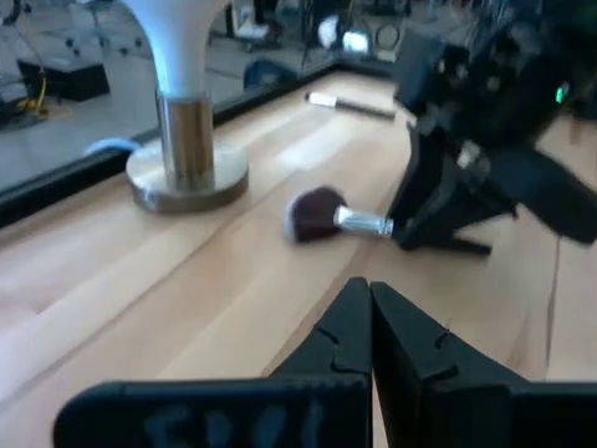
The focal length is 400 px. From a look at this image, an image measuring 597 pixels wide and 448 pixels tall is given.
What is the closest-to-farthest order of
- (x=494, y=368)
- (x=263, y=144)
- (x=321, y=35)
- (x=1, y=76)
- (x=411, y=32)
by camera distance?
(x=494, y=368) → (x=411, y=32) → (x=263, y=144) → (x=1, y=76) → (x=321, y=35)

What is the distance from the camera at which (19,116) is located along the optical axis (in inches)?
101.54

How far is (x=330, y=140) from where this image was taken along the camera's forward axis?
1.434ft

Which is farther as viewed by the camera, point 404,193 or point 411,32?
point 404,193

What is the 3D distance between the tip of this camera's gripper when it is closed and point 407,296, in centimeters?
14.8

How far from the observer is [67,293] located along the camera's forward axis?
0.820ft

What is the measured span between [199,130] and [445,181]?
0.609 feet

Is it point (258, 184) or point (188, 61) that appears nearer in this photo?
point (188, 61)

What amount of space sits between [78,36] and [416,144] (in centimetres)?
442.5

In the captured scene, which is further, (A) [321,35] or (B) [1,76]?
(A) [321,35]

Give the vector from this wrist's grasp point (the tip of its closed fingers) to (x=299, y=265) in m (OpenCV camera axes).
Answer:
(-0.020, 0.008, 0.161)

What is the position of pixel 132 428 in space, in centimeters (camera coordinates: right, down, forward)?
(-1.5, 1.9, 3.8)

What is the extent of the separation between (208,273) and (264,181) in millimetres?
124

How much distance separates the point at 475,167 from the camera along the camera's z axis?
0.23 m

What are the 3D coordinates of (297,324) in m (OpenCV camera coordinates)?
(0.000, 0.057, 0.229)

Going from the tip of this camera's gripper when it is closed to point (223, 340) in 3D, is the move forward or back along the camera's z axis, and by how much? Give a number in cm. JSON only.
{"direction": "forward", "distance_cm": 11.2}

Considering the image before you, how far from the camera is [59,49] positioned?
135.80 inches

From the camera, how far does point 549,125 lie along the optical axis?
0.22m

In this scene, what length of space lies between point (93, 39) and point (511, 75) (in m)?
4.49

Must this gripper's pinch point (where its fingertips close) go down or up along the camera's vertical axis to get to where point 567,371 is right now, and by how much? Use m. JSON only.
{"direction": "down", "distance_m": 0.058}

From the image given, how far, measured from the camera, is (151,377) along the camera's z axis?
0.20 m

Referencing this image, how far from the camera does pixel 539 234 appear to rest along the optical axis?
29.8 centimetres

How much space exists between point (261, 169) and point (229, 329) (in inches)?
7.36

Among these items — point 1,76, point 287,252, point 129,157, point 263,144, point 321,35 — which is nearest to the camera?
point 287,252

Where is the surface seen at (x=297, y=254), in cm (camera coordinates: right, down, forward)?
(0.0, 2.1, 27.9)

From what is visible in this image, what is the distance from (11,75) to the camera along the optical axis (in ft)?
9.14

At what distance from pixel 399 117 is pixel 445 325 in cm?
33.4
